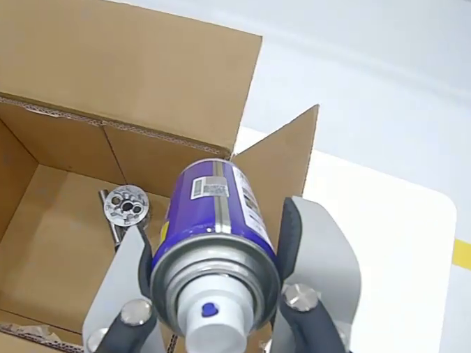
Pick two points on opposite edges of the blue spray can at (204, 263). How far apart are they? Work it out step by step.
Physical size ≈ 4.0 cm
Endpoints: (151, 283), (270, 240)
Size in pixels = √((270 - 151)² + (283 - 240)²) = 127 px
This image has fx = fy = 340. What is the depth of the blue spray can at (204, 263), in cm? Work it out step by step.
Distance = focal length × physical size / size in pixels = 340 × 4.0 / 127 = 10.7 cm
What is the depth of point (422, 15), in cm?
162.0
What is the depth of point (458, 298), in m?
1.123
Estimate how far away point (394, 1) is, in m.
1.648
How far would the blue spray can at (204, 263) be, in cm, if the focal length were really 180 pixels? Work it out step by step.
Distance = focal length × physical size / size in pixels = 180 × 4.0 / 127 = 5.7 cm
